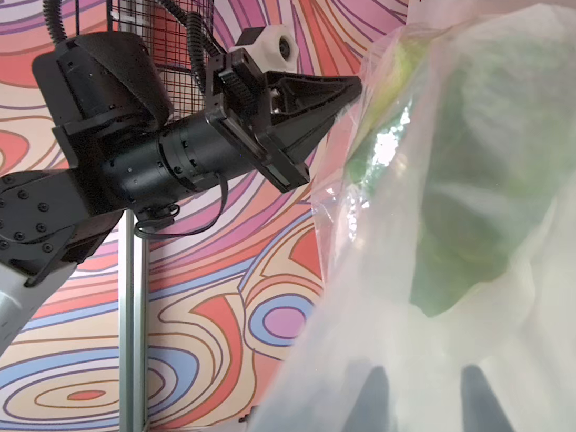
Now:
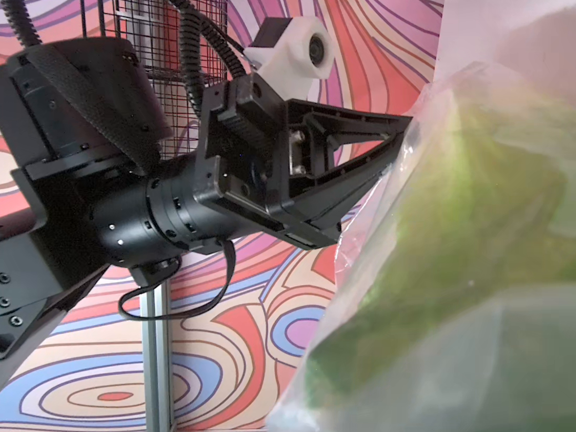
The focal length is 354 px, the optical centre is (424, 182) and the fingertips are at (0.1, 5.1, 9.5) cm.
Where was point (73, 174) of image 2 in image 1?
[98, 133]
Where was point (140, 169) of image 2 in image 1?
[155, 124]
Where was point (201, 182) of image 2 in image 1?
[211, 108]
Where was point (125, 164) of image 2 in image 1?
[139, 125]
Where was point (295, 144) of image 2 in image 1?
[273, 98]
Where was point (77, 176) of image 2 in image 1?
[101, 135]
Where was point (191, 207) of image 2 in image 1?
[196, 145]
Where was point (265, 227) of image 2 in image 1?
[252, 160]
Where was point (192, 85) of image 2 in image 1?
[195, 61]
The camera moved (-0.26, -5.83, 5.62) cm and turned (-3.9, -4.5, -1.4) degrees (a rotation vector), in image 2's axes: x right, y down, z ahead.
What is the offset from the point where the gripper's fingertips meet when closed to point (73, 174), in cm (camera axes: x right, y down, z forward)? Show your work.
Match in image 1: (98, 133)
Lens distortion: small
Without the rotation = (98, 133) rotated by (3.9, 4.5, 1.4) degrees = (144, 105)
Disparity in x = 144 - 73 = 71 px
Pixels from centre = 144 - 424 = -280 px
Depth = (focal length · move right - pixels from centre · move ahead) / disparity = (354 · (-0.26) - (-280) · 5.62) / 71 = (-92.04 - (-1573.6)) / 71 = 1481.56 / 71 = 20.9 cm
Right of the camera = (x - centre x) · depth / focal length = (73 - 424) · 20.9 / 354 = -20.7 cm
Down from the camera = (y - centre y) · depth / focal length = (174 - 182) · 20.9 / 354 = -0.5 cm
From the fingertips = (right, down, depth) - fingertips = (-20.7, -0.5, 20.9) - (0.1, 5.1, 9.5) = (-20.8, -5.6, 11.4) cm
Between the fingers? no
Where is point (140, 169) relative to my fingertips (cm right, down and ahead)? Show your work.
Match in image 1: (155, 124)
Lens distortion: small
Without the rotation = (155, 124) rotated by (3.9, 4.5, 1.4) degrees = (195, 97)
Disparity in y = 97 - 169 = -72 px
Pixels from centre = 97 - 182 = -85 px
Depth = (focal length · move down - pixels from centre · move ahead) / disparity = (354 · (-5.83) - (-85) · 5.62) / (-72) = (-2063.82 - (-477.7)) / (-72) = -1586.12 / (-72) = 22.0 cm
Right of the camera = (x - centre x) · depth / focal length = (140 - 424) · 22.0 / 354 = -17.6 cm
Down from the camera = (y - centre y) · depth / focal length = (169 - 182) · 22.0 / 354 = -0.8 cm
From the fingertips = (right, down, depth) - fingertips = (-17.6, -0.8, 22.0) - (0.1, 5.1, 9.5) = (-17.7, -5.9, 12.5) cm
Between the fingers? no
